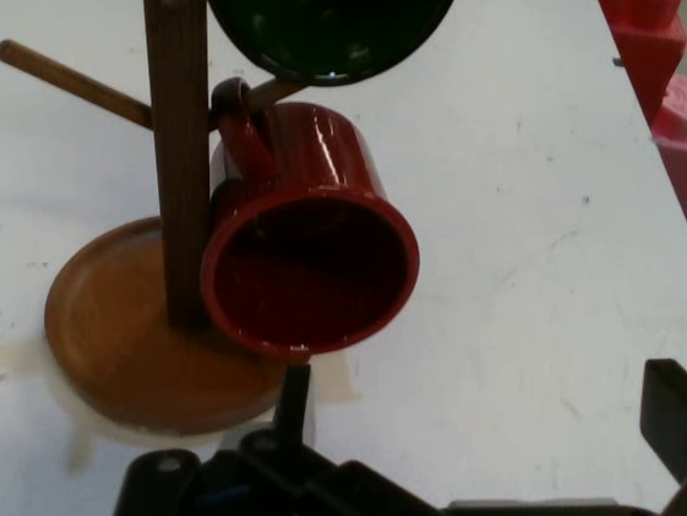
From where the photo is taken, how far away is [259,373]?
384 millimetres

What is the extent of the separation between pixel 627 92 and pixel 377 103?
22.6 cm

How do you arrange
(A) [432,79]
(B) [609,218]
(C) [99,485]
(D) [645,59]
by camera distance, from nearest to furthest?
(C) [99,485]
(B) [609,218]
(A) [432,79]
(D) [645,59]

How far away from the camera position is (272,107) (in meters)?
0.36

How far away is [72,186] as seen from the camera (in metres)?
0.50

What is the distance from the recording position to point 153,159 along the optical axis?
527 millimetres

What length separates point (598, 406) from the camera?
40.5 centimetres

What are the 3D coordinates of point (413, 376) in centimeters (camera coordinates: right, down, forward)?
(3.8, 6.6, 40.8)

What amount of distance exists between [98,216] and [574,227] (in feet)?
1.05

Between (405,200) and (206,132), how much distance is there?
22.7 cm

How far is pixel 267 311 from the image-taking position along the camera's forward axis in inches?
14.94

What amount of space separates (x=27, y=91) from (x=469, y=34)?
0.40 meters

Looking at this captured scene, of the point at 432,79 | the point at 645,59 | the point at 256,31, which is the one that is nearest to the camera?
the point at 256,31

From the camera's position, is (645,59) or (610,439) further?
(645,59)

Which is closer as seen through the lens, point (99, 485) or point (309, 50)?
point (309, 50)

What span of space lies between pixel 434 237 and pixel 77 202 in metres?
0.23

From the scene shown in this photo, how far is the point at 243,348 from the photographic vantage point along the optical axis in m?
0.39

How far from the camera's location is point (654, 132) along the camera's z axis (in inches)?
41.60

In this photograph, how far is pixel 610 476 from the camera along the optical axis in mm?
374

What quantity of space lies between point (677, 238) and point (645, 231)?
2.1 centimetres

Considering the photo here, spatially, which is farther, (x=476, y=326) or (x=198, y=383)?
(x=476, y=326)

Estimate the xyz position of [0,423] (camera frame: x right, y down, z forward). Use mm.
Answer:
(-167, 81, 365)

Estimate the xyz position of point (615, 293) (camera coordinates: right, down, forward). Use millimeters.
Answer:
(171, 22, 471)
